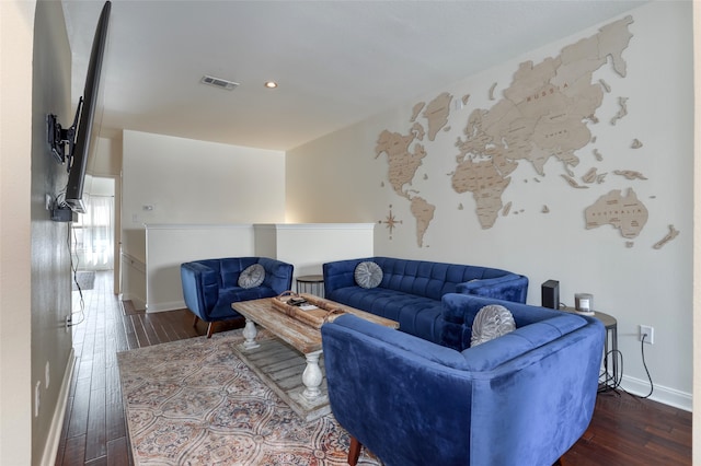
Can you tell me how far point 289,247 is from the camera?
4527 mm

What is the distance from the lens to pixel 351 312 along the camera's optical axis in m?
2.72

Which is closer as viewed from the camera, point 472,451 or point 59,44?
point 472,451

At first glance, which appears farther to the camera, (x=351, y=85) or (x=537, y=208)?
(x=351, y=85)

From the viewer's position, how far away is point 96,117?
1920mm

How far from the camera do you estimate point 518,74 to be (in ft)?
10.00

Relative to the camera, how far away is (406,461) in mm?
1269

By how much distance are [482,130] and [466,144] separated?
217mm

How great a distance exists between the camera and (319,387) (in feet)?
7.54

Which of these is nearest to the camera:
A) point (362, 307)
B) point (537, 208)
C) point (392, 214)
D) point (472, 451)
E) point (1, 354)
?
point (1, 354)

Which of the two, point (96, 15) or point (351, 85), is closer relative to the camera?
point (96, 15)

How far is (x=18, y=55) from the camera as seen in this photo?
2.81 ft

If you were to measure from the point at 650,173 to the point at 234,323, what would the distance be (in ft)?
13.5

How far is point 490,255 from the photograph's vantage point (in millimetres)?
3309

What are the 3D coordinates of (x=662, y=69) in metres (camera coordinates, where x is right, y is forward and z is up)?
(2.10, 2.27, 1.10)

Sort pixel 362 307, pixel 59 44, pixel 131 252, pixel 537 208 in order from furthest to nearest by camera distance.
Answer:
pixel 131 252
pixel 362 307
pixel 537 208
pixel 59 44

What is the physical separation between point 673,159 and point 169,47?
3.86m

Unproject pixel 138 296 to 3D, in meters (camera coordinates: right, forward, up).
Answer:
(-3.35, 5.32, -1.01)

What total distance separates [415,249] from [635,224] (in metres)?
2.14

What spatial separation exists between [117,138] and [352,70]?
449cm

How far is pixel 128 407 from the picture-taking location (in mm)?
2174

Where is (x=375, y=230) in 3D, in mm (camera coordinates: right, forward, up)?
(349, 4766, 39)

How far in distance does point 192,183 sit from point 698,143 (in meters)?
6.21
